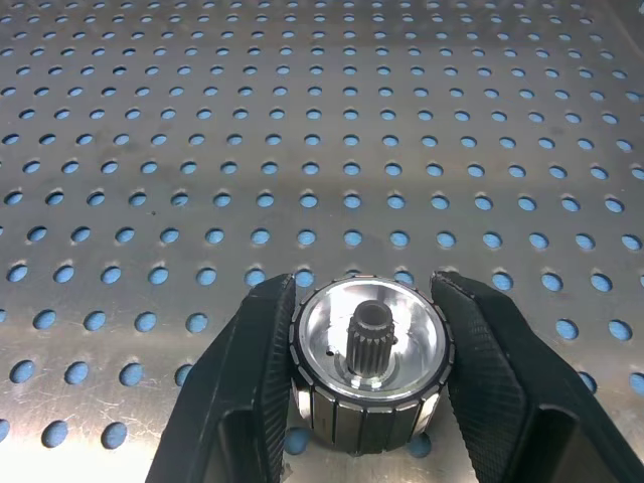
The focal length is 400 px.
The photo places pixel (121, 358) at a depth of 114 mm.
Between pixel (406, 281) and pixel (491, 45), the more distant from the lens is pixel (491, 45).
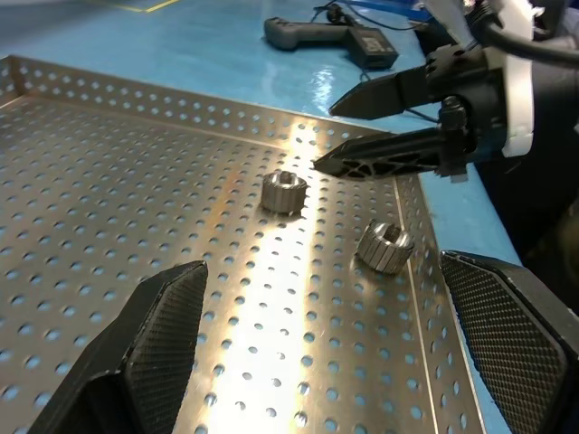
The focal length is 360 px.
The photo places pixel (423, 378) at a depth of 189 mm.
Between pixel (554, 418) and pixel (54, 245), the more distant from the lens is pixel (54, 245).
